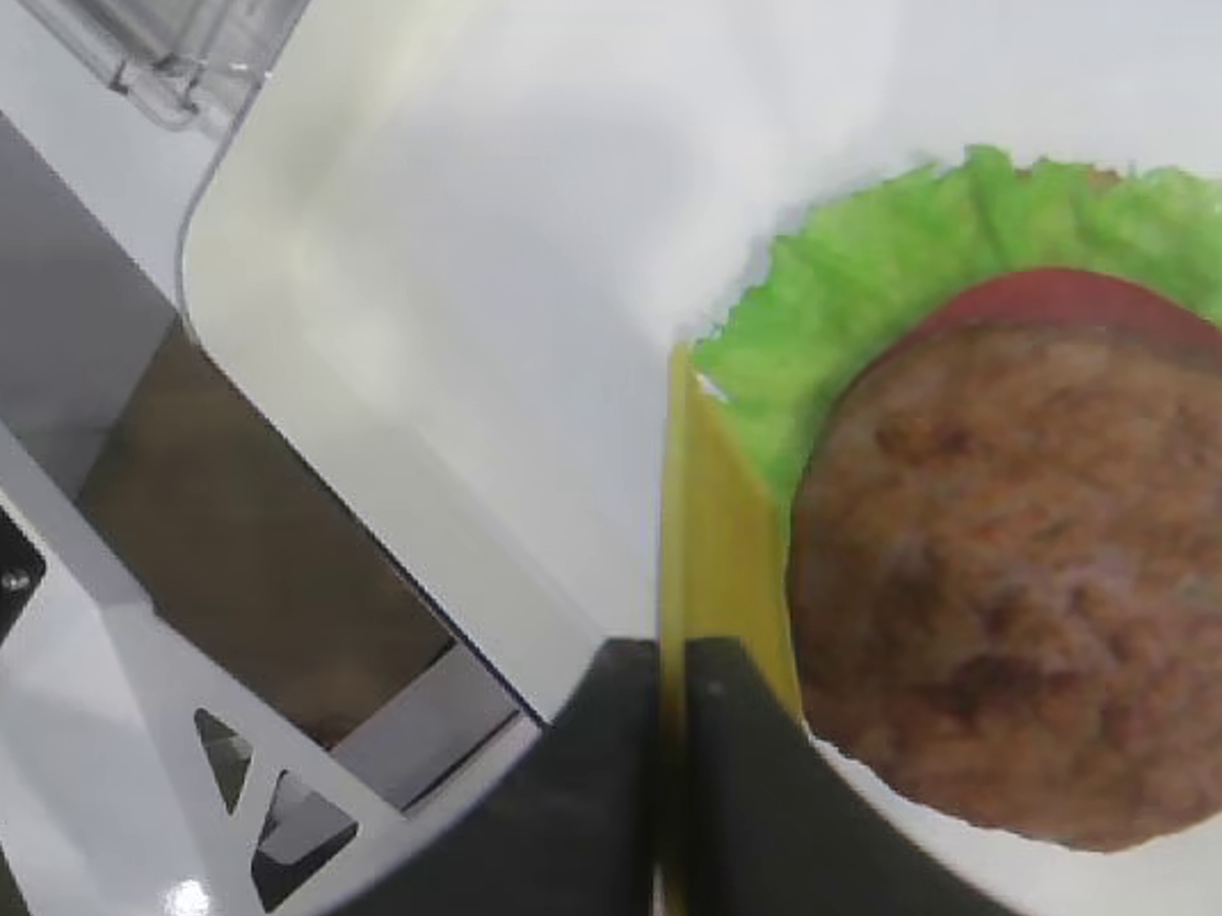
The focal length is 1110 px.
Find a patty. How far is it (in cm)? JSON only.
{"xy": [1074, 551], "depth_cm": 18.2}
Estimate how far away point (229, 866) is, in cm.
50.7
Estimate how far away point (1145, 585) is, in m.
0.18
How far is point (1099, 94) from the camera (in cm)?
21.1
